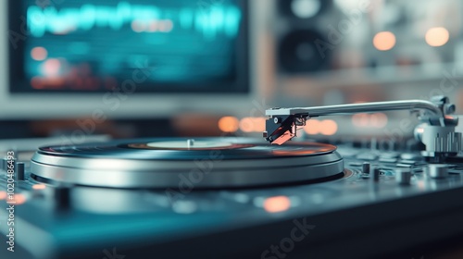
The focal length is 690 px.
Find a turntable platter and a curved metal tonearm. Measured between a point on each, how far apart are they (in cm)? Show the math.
Turntable platter: at (186, 163), depth ≈ 62.5 cm
Curved metal tonearm: at (425, 109), depth ≈ 78.0 cm
Difference in the image plane ≈ 26.5 cm
Depth difference = 78.0 - 62.5 = 15.5 cm
Total distance = sqrt(difference in the image plane^2 + depth difference^2) = sqrt(26.5^2 + 15.5^2) = 30.7 cm
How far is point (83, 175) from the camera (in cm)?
64.4
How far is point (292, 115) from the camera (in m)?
0.717
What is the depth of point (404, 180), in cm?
64.3
